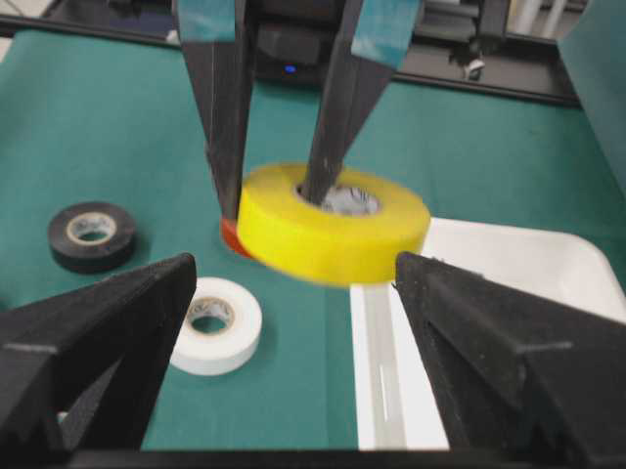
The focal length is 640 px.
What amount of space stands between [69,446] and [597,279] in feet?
1.613

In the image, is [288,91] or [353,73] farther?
[288,91]

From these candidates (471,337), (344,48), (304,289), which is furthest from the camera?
(304,289)

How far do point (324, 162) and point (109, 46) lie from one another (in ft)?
1.975

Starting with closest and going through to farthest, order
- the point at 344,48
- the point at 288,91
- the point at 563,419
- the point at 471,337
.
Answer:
the point at 563,419 < the point at 471,337 < the point at 344,48 < the point at 288,91

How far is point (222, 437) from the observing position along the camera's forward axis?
401 millimetres

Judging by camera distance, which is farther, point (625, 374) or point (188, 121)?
point (188, 121)

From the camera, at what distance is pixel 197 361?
1.395 feet

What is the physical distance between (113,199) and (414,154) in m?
0.311

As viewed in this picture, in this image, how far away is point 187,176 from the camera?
23.18 inches

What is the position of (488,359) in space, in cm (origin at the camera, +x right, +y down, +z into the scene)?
(2.8, 1.8, 10.0)

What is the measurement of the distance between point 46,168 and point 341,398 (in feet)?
1.106

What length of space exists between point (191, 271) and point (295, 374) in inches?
11.99

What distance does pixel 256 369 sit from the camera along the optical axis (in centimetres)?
44.2

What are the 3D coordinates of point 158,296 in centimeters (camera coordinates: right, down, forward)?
(-3.1, 1.1, 12.8)

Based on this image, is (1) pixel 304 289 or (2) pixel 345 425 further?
(1) pixel 304 289

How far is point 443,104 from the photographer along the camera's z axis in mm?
762

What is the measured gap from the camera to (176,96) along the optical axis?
0.685m

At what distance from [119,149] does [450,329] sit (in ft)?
1.760

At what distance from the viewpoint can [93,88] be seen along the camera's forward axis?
2.204 ft

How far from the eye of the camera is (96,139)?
609 millimetres

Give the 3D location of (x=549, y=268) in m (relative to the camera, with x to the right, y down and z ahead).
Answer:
(0.207, 0.022, 0.549)

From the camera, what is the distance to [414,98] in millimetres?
761
